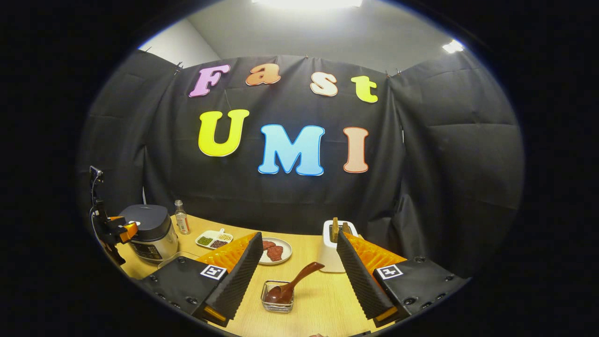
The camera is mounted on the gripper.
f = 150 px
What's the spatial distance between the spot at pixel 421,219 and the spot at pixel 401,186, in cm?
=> 28.4 centimetres
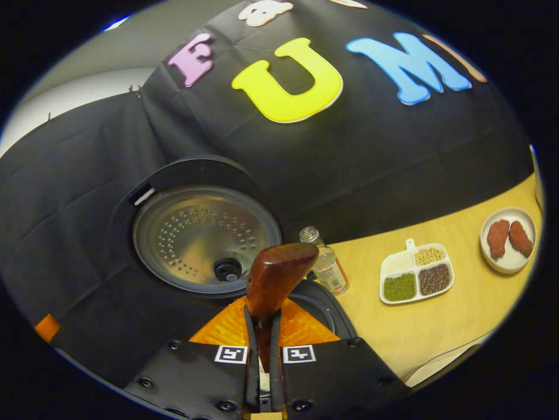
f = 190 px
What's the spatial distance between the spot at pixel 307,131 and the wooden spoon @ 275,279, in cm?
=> 50.7 centimetres
